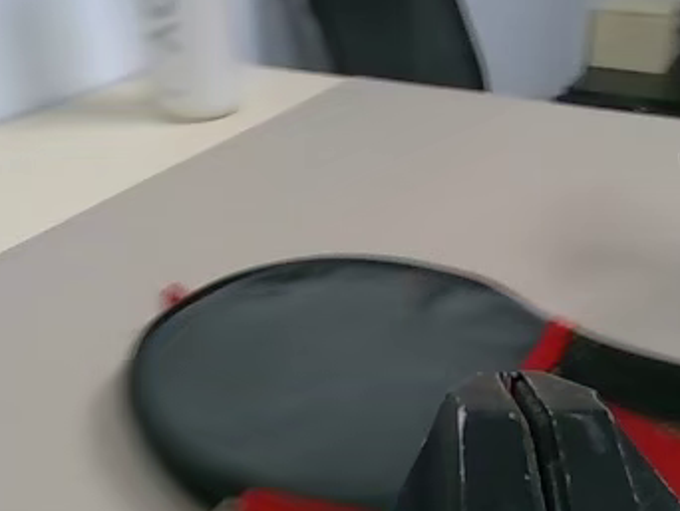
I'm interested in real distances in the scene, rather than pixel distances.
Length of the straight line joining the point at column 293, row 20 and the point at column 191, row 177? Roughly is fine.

about 50 centimeters

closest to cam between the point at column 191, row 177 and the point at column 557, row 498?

the point at column 557, row 498

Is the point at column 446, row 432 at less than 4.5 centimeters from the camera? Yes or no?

no

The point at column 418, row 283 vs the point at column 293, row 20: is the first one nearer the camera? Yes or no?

yes

